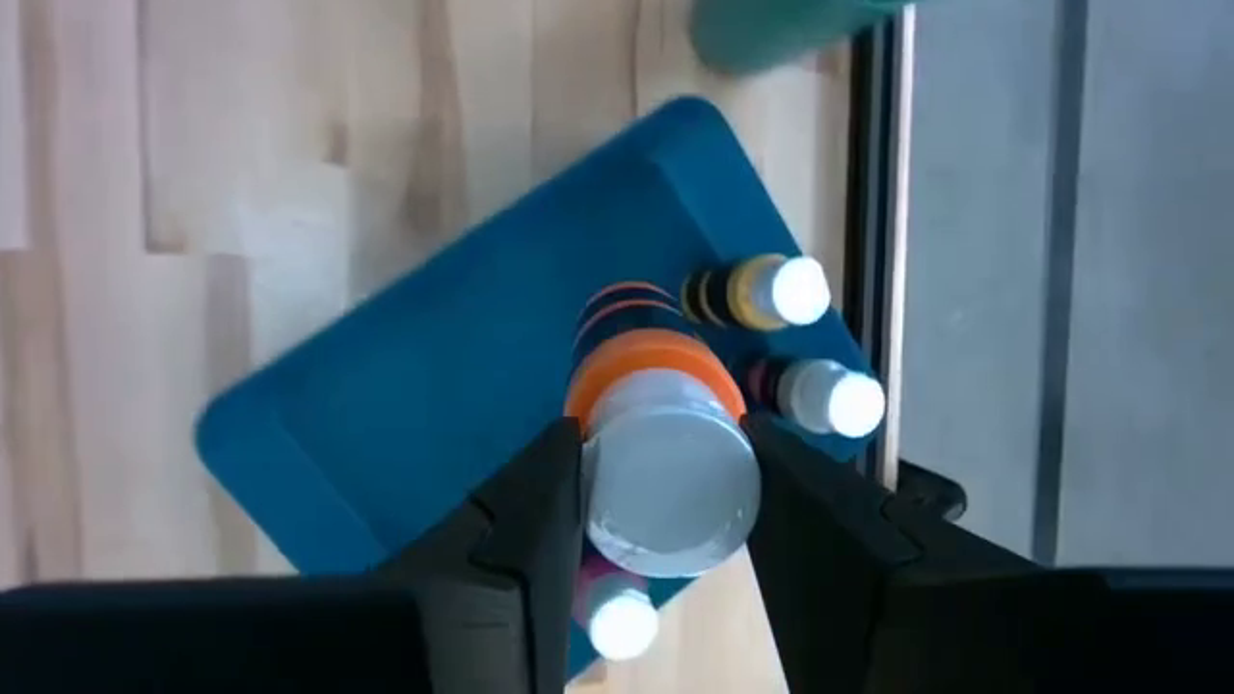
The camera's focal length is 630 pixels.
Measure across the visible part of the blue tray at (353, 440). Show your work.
Physical span ≈ 25.2 cm
Edges: (249, 512), (757, 179)
Apparent span = √((757 − 249)² + (512 − 179)²) = 607 px
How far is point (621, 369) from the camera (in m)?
0.111
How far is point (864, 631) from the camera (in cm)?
6.6
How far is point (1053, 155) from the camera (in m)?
1.416
